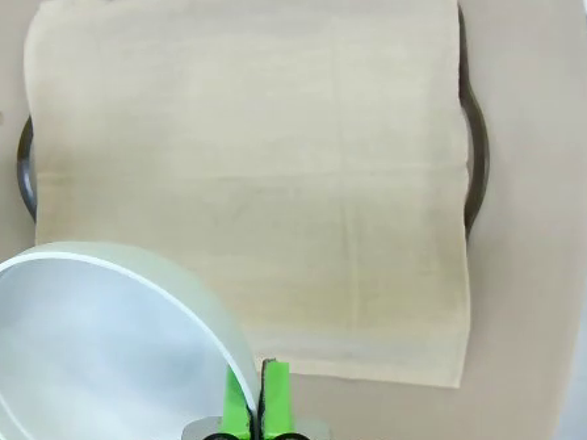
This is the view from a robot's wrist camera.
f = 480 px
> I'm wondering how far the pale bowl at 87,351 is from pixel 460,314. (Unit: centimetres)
29.7 centimetres
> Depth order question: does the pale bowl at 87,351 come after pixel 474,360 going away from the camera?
No
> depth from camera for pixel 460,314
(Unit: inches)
14.4 inches
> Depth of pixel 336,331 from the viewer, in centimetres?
39.2 centimetres
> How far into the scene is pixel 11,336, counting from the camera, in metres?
0.149 metres
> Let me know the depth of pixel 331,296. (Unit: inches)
15.4 inches
